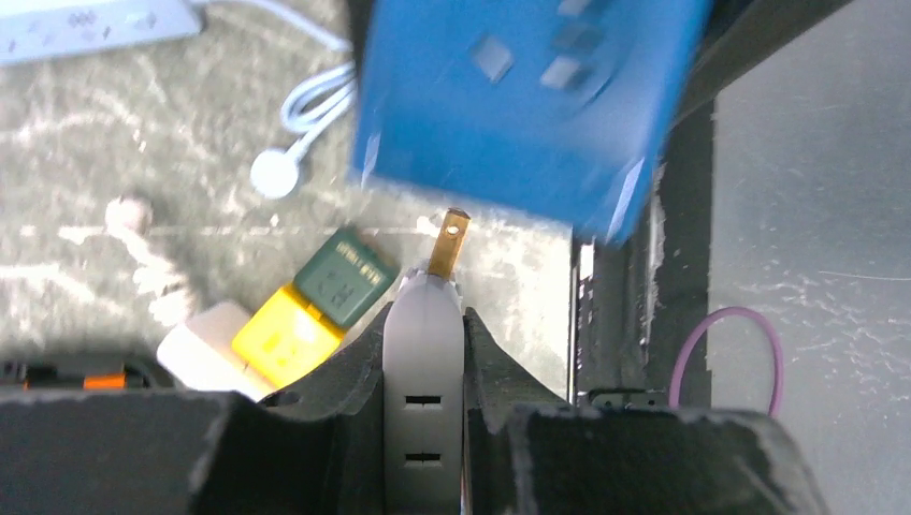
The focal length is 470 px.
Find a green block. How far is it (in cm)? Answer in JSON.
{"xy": [346, 278], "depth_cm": 34.0}
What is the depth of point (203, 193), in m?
0.385
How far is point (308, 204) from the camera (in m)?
0.391
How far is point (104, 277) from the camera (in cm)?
38.6
